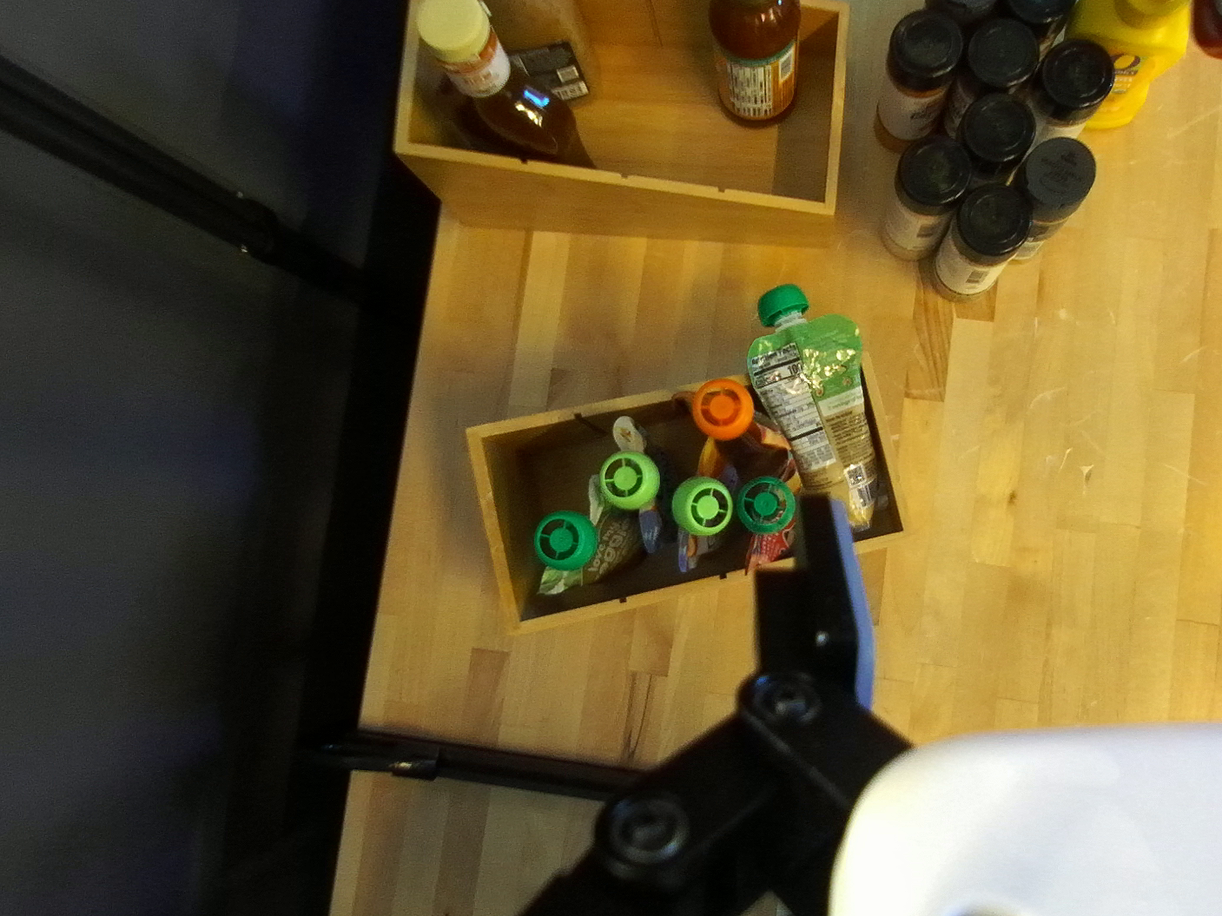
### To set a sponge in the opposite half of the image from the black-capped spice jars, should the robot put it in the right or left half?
left

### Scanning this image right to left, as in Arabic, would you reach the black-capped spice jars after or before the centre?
before

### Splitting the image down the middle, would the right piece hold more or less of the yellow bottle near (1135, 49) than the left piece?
more

